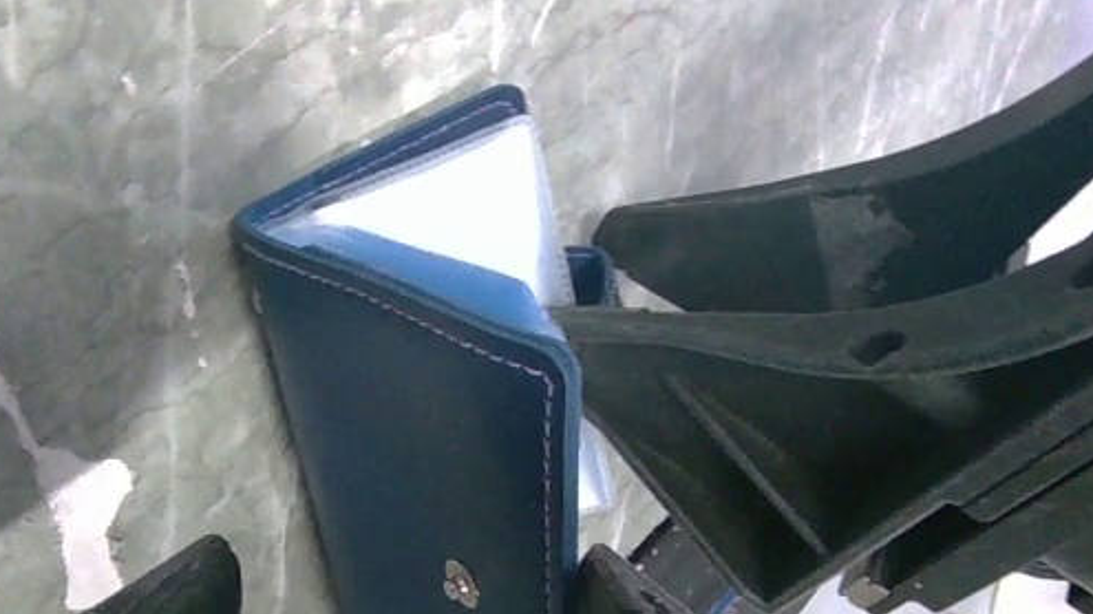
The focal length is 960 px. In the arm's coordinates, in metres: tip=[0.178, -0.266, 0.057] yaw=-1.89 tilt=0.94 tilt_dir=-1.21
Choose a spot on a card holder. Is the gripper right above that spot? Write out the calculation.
Card holder: pixel (409, 266)
Going straight down, the gripper lands at: (208, 465)
Gap right in the picture ≈ 0.010 m
Gap up in the picture ≈ 0.043 m
Picture right, in the arm's axes = (cos(yaw), sin(yaw)) = (cos(-1.89), sin(-1.89)) = (-0.314, -0.949)
Picture up, in the arm's axes = (-sin(yaw), cos(yaw)) = (0.949, -0.314)
Move = gap right × picture right + gap up × picture up = 0.010 × (-0.314, -0.949) + 0.043 × (0.949, -0.314) = (0.038, -0.023) m
New position = tip + move = (0.178, -0.266) + (0.038, -0.023) = (0.216, -0.289) m
Distance to move = √(0.038² + (-0.023)²) = 0.044 m
Lined up (within 0.02 m)? 0.044 ≥ 0.02, so no
